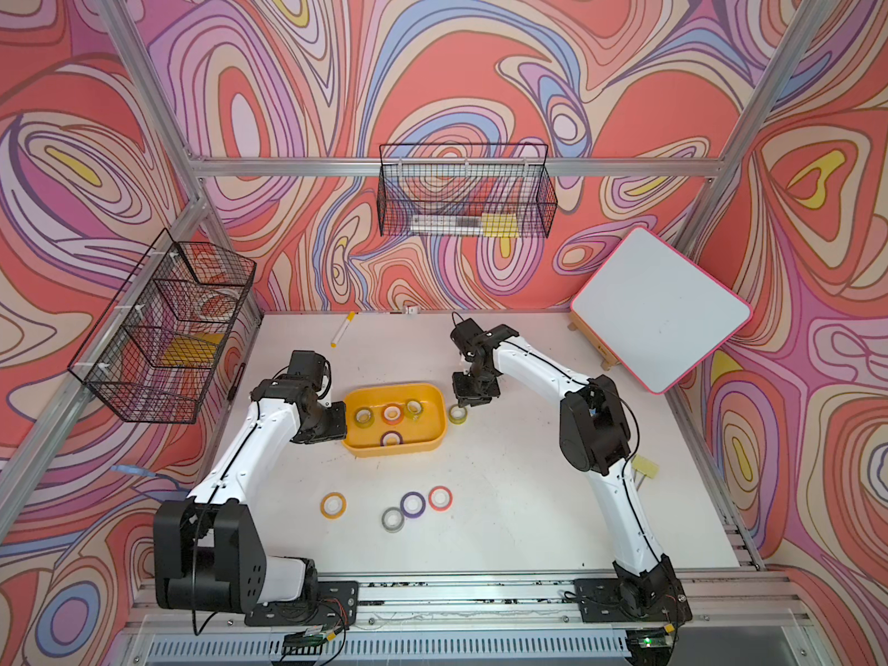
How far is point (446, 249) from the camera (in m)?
1.11
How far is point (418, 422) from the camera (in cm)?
98.6
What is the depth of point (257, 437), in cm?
51.6
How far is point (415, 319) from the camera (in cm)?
120.6
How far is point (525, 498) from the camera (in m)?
0.87
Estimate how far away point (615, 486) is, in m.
0.62
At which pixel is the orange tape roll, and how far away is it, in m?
(333, 505), 0.868 m
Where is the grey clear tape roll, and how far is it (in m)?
(392, 519), 0.845 m
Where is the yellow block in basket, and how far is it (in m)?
(186, 351), 0.730 m
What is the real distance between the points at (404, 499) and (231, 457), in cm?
46.7
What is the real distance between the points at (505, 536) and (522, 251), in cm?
71.7
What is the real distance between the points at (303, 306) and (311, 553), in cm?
70.0
